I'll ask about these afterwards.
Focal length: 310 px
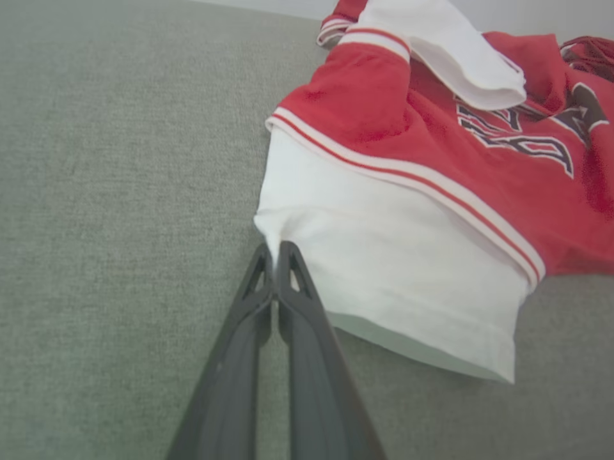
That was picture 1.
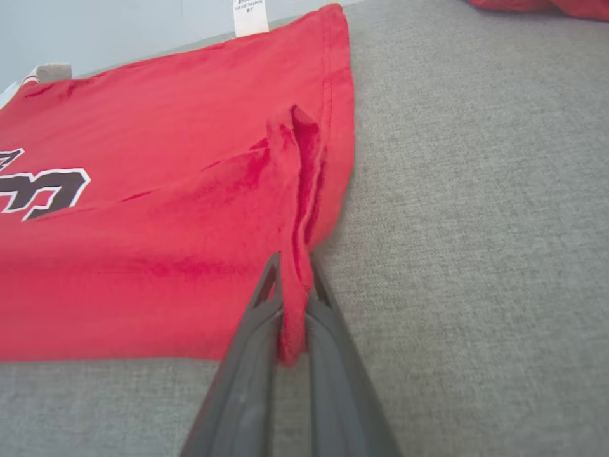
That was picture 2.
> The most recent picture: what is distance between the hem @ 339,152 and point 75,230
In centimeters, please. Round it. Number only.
13
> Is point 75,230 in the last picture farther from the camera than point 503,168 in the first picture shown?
No
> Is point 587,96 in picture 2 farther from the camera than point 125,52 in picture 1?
No
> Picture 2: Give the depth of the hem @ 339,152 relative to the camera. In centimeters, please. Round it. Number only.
15
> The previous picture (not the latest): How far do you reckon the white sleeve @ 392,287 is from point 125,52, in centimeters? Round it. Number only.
23
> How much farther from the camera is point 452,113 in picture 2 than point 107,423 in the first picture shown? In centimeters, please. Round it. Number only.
7
